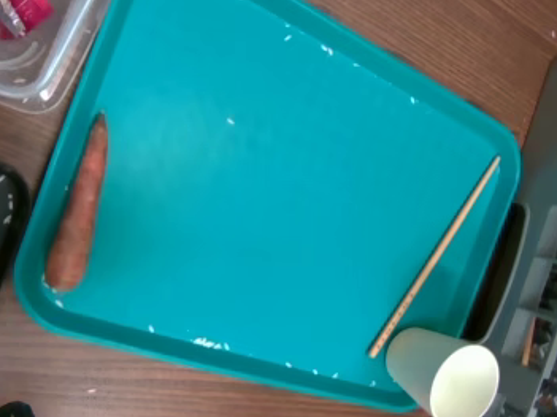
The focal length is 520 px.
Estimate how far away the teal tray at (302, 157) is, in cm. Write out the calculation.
Actual size ≈ 30.3 cm
Opposite edges: (210, 370), (339, 25)
Size in pixels = √((339 - 210)² + (370 - 25)²) = 368 px
Depth = focal length · actual size / size in pixels = 520 · 30.3 / 368 = 42.8 cm
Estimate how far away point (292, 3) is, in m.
0.401
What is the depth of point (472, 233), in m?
0.529
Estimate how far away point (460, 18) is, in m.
0.483
